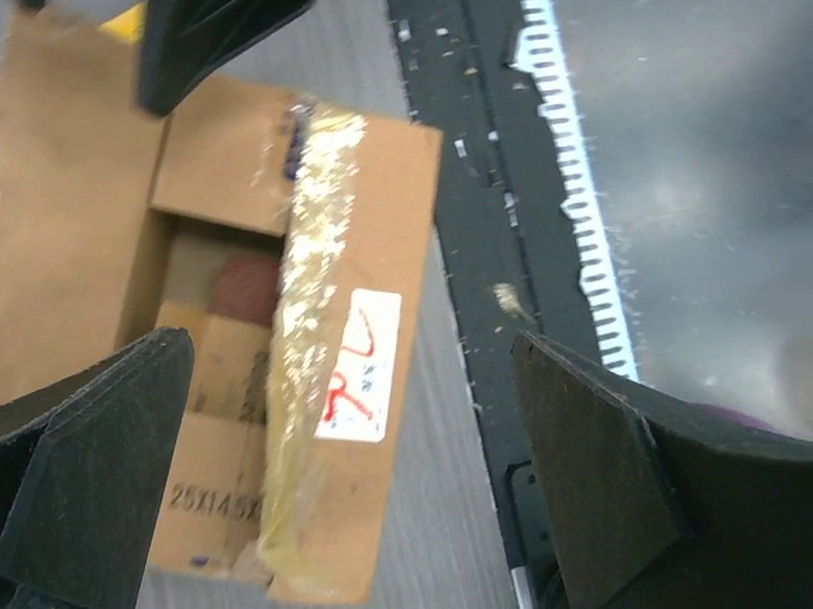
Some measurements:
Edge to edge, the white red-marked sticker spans 2.9 centimetres.
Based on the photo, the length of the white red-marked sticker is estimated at 7.6 centimetres.
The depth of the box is 26.9 centimetres.
